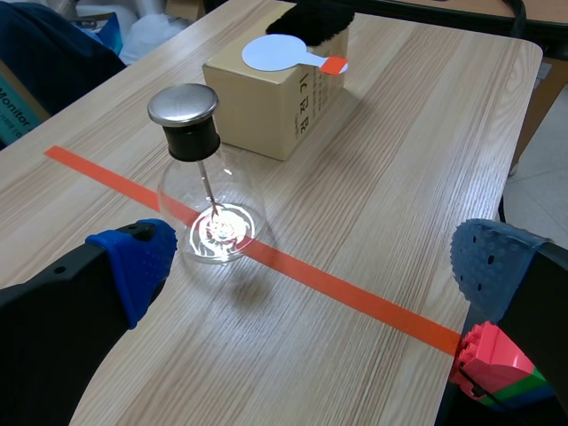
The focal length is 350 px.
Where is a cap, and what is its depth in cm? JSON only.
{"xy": [182, 106], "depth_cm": 23.7}
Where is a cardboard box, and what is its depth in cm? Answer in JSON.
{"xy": [267, 113], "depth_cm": 37.3}
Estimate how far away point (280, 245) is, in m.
0.347
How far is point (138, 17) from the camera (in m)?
2.253
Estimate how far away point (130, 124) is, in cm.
48.4
